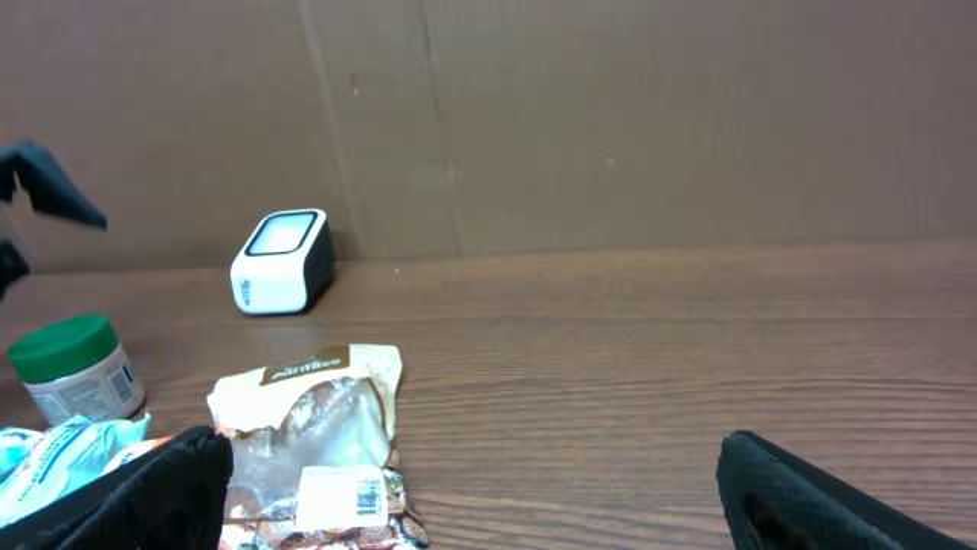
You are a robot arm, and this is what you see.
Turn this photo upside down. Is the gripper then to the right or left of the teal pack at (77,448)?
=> Left.
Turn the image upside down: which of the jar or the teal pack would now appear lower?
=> The jar.
